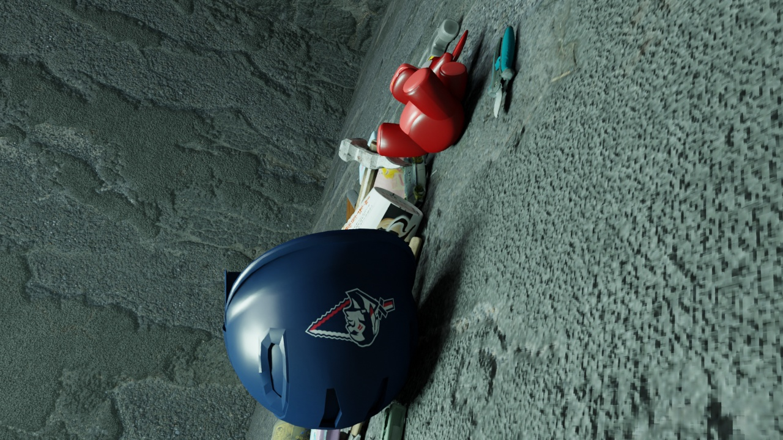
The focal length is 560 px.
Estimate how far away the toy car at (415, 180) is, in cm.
90.9
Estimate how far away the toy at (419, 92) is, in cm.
84.1
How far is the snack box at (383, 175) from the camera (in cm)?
99.7
